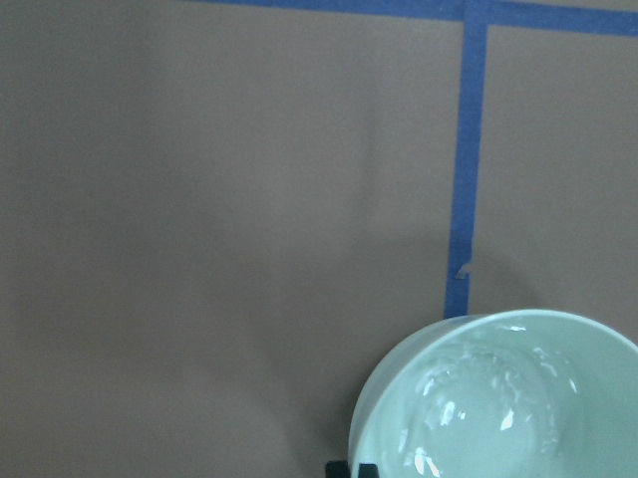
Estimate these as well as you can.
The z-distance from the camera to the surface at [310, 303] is 0.191 m.
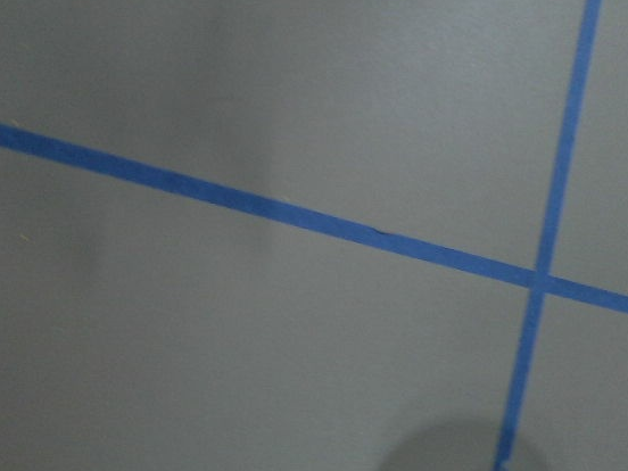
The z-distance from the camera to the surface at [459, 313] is 0.284 m.
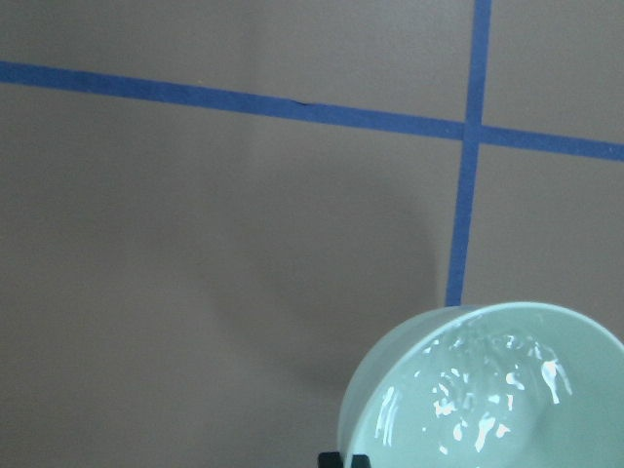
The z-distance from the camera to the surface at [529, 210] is 0.272 m.
